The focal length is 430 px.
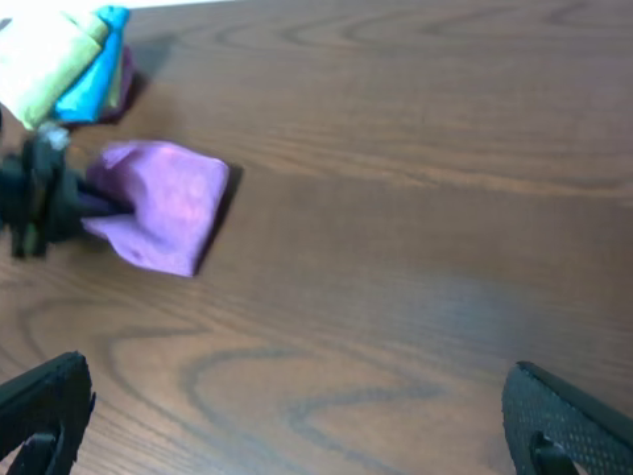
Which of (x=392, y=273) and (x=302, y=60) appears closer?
(x=392, y=273)

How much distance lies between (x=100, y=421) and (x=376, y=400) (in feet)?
0.745

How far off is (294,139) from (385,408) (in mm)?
295

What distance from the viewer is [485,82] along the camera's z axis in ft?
1.515

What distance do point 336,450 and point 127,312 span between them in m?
0.231

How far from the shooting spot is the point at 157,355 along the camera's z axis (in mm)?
366

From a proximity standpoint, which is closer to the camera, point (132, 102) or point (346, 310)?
point (346, 310)

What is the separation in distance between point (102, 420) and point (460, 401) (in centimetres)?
28.4

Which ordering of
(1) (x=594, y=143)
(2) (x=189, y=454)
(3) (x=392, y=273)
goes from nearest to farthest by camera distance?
(2) (x=189, y=454)
(3) (x=392, y=273)
(1) (x=594, y=143)

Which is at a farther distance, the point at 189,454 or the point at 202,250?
the point at 202,250

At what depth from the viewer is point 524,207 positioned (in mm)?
372

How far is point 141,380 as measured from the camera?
0.356m

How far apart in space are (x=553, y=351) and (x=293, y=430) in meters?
0.192

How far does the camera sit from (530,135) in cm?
41.1

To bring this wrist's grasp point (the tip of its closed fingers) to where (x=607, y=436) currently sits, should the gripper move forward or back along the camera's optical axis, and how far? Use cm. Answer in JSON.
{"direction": "back", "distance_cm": 2.7}

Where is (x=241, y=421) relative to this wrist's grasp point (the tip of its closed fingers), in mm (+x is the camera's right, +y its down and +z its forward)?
(-52, 105, 227)

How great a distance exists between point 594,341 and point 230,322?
27.5 centimetres

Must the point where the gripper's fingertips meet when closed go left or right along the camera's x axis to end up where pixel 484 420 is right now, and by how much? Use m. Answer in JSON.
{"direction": "right", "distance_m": 0.117}

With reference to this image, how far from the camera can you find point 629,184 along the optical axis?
0.364 m

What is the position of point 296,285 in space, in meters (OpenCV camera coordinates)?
(-0.018, 0.042, 0.376)

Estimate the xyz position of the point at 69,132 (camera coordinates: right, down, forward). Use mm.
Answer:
(-347, -147, 579)

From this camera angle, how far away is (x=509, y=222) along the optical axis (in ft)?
1.203

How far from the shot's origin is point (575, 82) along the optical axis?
1.432ft

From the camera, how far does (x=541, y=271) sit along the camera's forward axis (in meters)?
0.339

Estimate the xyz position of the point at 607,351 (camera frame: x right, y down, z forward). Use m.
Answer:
(0.197, 0.078, 0.299)

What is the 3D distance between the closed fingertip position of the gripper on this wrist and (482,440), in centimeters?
24.3

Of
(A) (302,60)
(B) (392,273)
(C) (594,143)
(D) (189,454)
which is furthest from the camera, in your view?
(A) (302,60)
